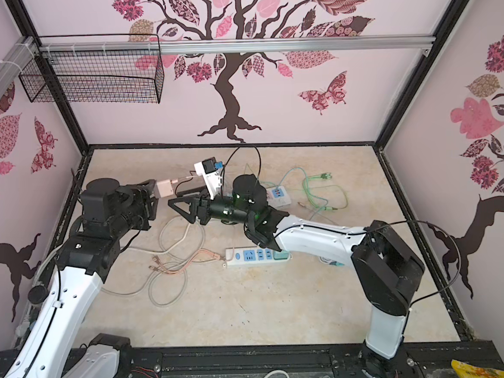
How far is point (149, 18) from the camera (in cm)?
89.8
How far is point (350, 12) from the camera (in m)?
0.901
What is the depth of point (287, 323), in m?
0.825
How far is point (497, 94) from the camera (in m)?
0.762
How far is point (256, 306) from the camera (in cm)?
85.6
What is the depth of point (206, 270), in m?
0.920
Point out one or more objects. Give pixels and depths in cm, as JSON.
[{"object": "aluminium frame bar", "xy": [14, 61], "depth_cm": 81.1}, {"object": "black wire basket", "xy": [123, 68], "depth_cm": 96.8}, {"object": "black mounting rail", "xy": [329, 367], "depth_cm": 76.0}]
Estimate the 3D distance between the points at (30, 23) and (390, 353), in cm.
119.6
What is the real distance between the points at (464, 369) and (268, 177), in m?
0.721
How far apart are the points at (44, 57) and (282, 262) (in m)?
0.929
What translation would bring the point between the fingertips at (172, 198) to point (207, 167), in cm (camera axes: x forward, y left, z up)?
-5.0, -8.9, 7.4
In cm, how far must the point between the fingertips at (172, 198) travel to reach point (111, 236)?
22.6
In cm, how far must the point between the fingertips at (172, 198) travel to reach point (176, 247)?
25.6
